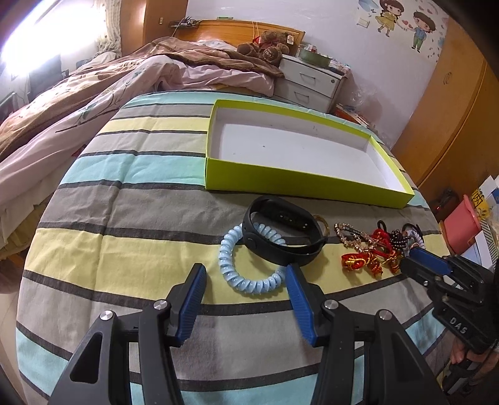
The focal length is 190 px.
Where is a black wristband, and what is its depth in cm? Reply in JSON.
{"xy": [274, 208], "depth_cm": 15.4}
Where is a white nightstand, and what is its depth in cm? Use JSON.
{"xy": [309, 86], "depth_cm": 93.7}
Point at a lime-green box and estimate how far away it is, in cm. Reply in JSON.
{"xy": [260, 148], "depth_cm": 22.1}
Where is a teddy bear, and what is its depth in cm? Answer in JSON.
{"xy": [269, 54], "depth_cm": 85.9}
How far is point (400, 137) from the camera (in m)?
1.086
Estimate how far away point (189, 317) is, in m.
0.078
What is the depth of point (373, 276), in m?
0.146
